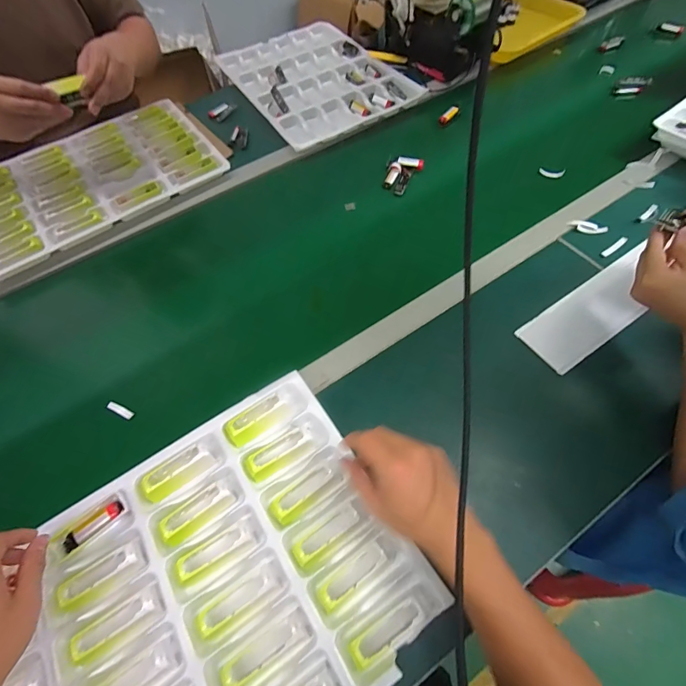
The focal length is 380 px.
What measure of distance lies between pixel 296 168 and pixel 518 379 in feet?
1.752

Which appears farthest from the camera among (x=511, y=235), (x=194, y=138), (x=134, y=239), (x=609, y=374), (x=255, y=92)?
(x=255, y=92)

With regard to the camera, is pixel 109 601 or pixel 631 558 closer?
pixel 109 601

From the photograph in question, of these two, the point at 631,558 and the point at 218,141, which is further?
the point at 218,141

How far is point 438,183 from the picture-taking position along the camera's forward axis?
684 mm

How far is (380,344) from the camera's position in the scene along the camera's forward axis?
0.532m

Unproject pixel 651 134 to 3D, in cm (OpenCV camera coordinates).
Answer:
(55.7, -37.6, 68.0)

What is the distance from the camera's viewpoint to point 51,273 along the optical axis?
0.648m

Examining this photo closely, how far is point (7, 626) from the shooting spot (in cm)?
29.2

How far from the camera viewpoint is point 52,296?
2.108 feet

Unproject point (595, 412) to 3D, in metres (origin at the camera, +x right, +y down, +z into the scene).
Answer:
(0.305, 0.084, 0.455)

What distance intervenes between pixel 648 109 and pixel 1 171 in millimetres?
1261

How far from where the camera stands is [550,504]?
40.4 cm

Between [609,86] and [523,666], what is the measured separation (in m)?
1.023

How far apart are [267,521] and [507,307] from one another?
421 mm

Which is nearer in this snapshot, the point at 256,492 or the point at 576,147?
the point at 256,492

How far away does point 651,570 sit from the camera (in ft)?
1.627

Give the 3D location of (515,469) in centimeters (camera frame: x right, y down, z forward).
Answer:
(19.8, 14.6, 43.3)

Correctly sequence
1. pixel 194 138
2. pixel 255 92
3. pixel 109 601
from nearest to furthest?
pixel 109 601
pixel 194 138
pixel 255 92

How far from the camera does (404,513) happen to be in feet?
1.057

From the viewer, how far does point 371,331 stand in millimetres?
541

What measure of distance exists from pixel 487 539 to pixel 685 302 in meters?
0.321

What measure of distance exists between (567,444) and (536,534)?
4.30 inches
